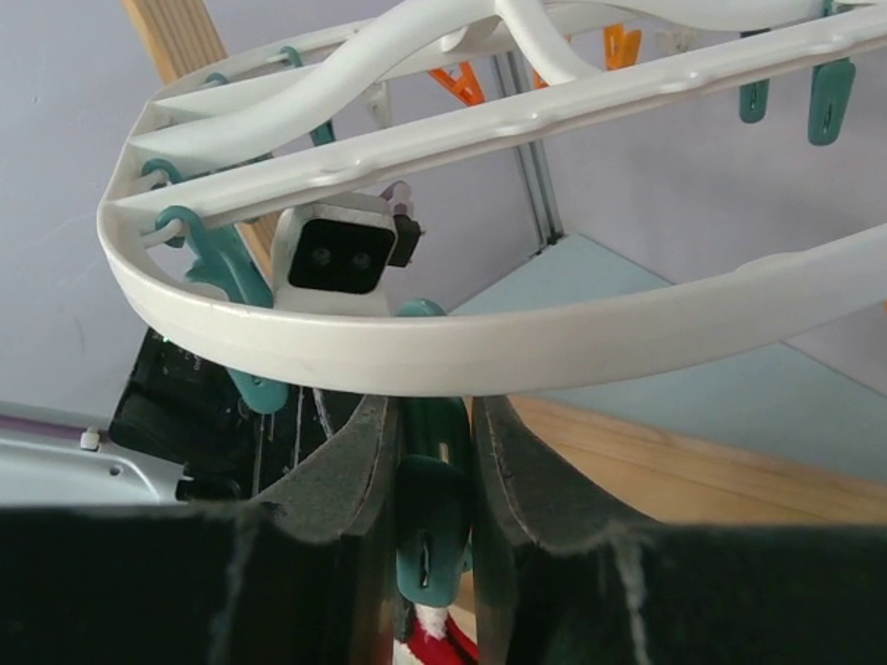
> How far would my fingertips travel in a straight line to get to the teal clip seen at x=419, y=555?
~4.2 centimeters
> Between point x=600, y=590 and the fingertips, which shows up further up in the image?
the fingertips
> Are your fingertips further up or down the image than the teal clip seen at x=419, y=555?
up
